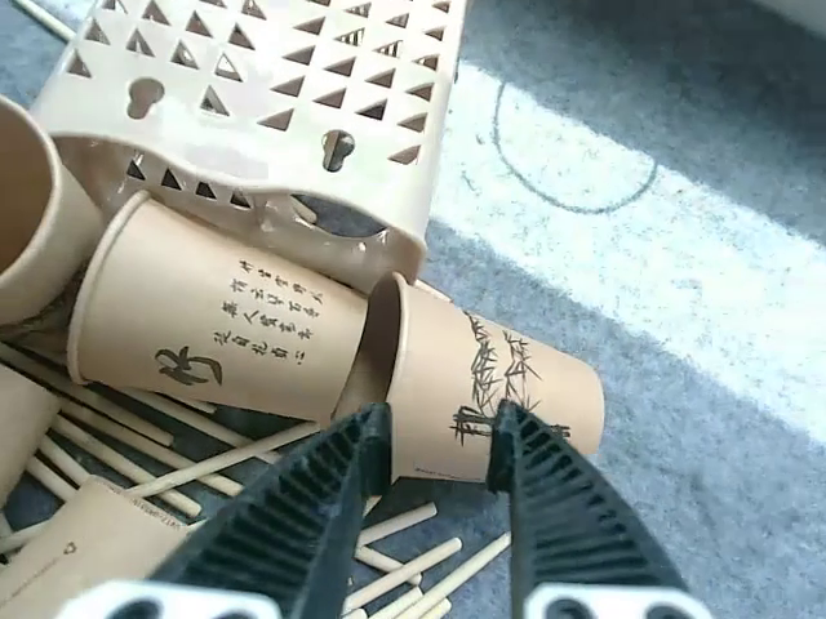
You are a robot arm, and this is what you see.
Input: If a pan meant to centre the smooth tan paper cup near (187, 312) went the right way but far too far, which edge of the view would the smooth tan paper cup near (187, 312) drift toward, right or left?
A) left B) right
Output: B
Input: If the brown paper cup near (30, 409) and the smooth tan paper cup near (187, 312) got mixed up and traded places, where would the brown paper cup near (30, 409) sit relative to the smooth tan paper cup near (187, 312) afterward, right or left?
A) left B) right
Output: B
